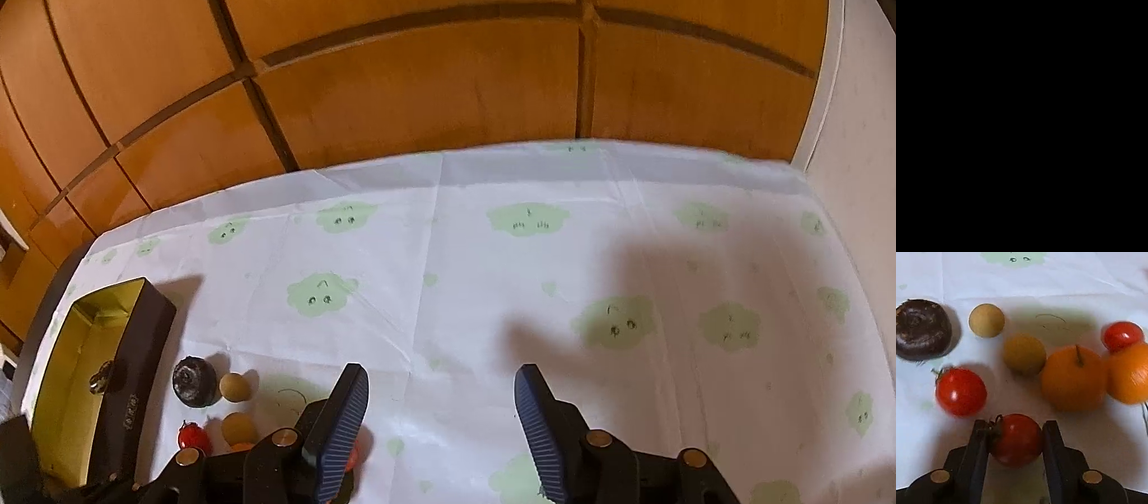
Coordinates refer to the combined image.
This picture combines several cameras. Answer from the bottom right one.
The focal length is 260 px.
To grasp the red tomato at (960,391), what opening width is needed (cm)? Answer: 3
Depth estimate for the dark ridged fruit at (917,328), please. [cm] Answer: 15
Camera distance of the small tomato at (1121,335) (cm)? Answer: 17
